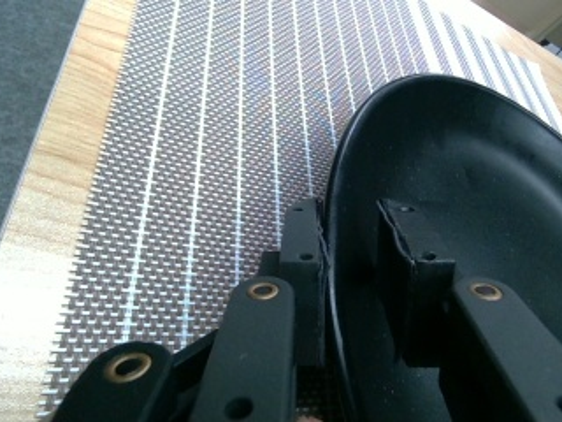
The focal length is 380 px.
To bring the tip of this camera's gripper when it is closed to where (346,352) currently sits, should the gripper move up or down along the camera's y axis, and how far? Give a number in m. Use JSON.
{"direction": "down", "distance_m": 0.020}

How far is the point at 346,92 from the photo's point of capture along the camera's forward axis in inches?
6.62

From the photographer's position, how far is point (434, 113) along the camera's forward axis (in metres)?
0.16

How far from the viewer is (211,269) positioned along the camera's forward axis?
0.10 m

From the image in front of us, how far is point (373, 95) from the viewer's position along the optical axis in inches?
5.07

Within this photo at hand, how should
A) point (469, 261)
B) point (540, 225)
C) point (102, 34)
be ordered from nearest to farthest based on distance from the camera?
point (102, 34)
point (469, 261)
point (540, 225)

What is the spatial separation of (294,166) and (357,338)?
6.6cm

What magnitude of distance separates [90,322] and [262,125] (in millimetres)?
82

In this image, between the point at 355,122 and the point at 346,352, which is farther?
the point at 355,122

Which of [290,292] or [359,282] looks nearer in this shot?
[290,292]

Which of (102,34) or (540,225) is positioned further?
(540,225)

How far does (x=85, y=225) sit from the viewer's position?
96 millimetres

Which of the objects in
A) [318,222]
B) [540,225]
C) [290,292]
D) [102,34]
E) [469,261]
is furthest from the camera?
[540,225]

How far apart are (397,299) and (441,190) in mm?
96

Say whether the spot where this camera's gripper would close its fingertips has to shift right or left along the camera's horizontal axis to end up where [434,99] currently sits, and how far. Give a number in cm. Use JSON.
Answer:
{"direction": "right", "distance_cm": 4.8}

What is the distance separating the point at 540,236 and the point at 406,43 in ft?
0.43

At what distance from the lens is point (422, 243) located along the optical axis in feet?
0.25

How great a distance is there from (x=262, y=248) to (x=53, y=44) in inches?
40.57

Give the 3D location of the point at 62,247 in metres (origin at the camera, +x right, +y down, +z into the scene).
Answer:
(-0.050, 0.008, 0.092)

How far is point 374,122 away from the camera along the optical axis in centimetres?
13.1

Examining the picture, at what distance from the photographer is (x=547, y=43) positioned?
165.2 centimetres

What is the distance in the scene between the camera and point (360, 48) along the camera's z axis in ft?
0.63

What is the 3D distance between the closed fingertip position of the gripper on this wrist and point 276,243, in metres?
0.02

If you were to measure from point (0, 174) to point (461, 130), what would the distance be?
829 millimetres

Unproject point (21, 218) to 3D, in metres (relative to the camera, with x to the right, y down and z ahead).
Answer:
(-0.058, 0.002, 0.091)

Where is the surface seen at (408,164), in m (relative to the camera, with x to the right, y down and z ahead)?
(0.052, -0.019, 0.152)

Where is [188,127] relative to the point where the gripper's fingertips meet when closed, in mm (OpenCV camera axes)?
(-48, -34, 10)
